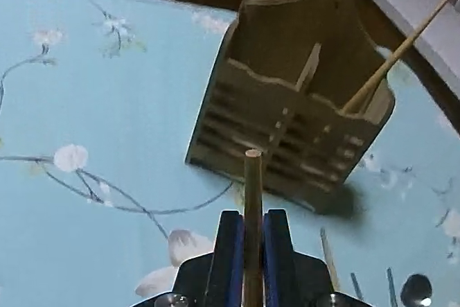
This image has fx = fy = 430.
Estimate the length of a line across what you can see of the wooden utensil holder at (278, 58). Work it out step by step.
True size ≈ 14.7 cm
Edges: (217, 57), (385, 121)
Size in the image = sqrt((385 - 217)^2 + (121 - 57)^2) = 180 px
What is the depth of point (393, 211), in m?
0.446
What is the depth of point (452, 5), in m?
1.140
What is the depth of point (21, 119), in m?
0.362
